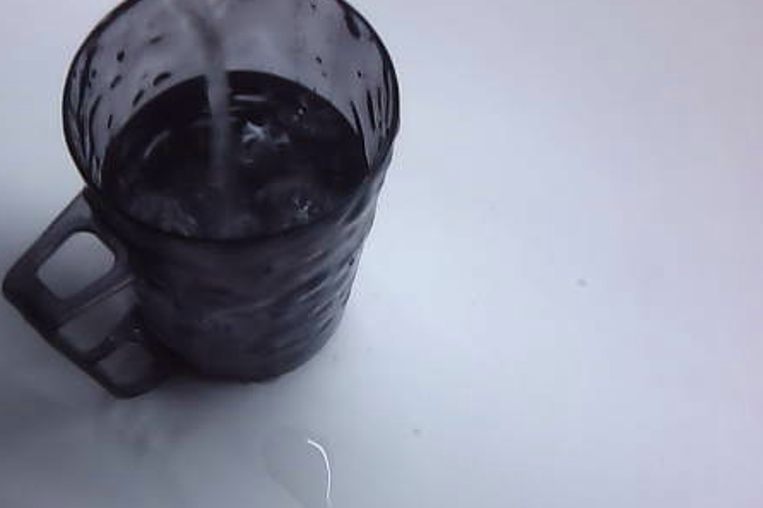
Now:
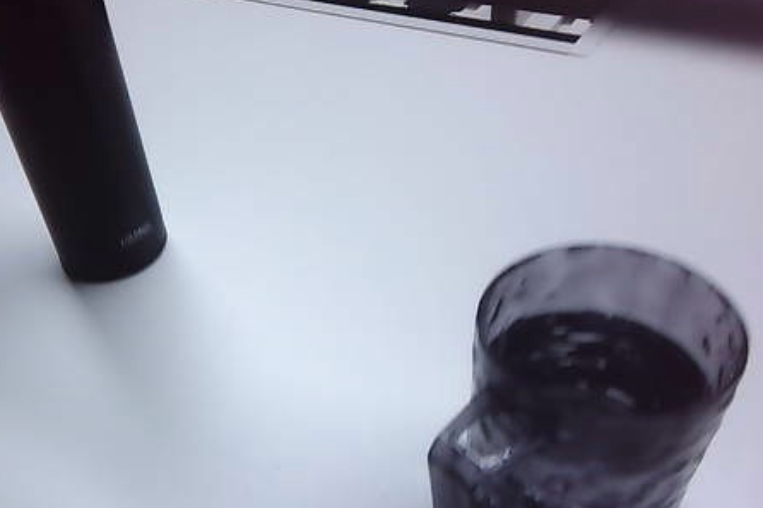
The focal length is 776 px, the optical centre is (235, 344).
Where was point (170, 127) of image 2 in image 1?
out of view
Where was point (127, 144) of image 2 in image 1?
out of view
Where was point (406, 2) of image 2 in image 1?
out of view
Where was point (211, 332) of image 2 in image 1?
out of view
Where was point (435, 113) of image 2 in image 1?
out of view
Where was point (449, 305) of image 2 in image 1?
hidden
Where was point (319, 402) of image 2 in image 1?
out of view
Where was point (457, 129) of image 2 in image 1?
out of view
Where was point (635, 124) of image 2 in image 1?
out of view
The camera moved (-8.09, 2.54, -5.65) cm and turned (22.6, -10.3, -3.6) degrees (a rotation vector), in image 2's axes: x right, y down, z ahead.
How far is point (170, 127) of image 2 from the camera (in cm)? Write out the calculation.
Same point in image 1: out of view, so can't triangulate
Estimated depth ≈ 55.3 cm
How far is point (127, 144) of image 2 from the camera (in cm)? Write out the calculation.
Same point in image 1: out of view, so can't triangulate
Estimated depth ≈ 39.7 cm
